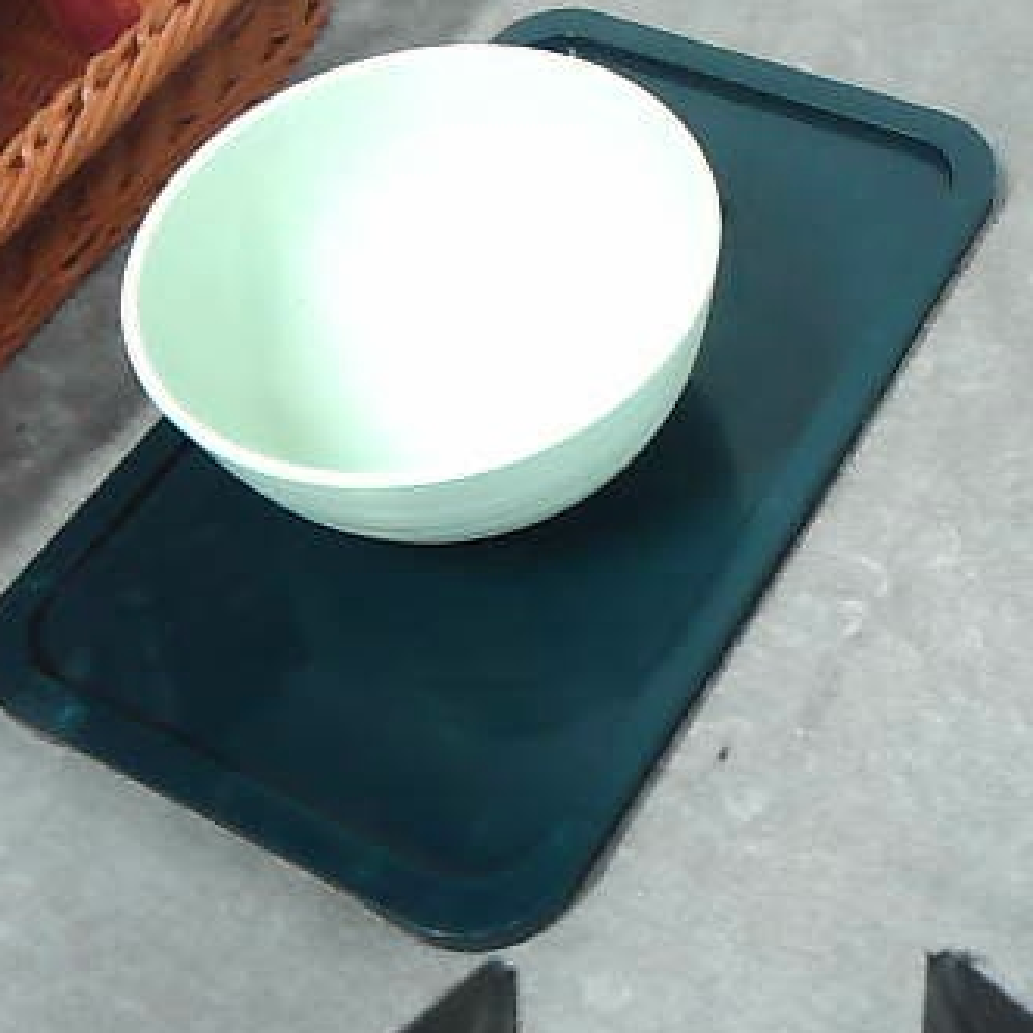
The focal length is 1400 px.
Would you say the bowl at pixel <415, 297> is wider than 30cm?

Nope

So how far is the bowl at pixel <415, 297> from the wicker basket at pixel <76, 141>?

Around 8.6cm.

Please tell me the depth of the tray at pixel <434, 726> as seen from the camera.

Maybe 32.0cm.

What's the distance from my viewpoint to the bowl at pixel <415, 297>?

Close to 36.3cm.

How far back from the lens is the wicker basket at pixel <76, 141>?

34.3cm.

